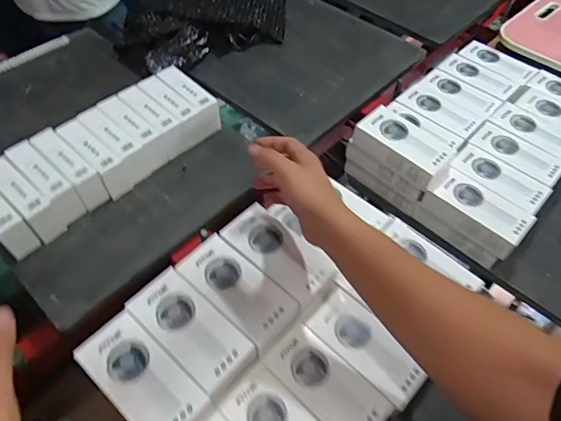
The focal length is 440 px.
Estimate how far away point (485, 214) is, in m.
0.65
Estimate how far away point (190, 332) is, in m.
0.48
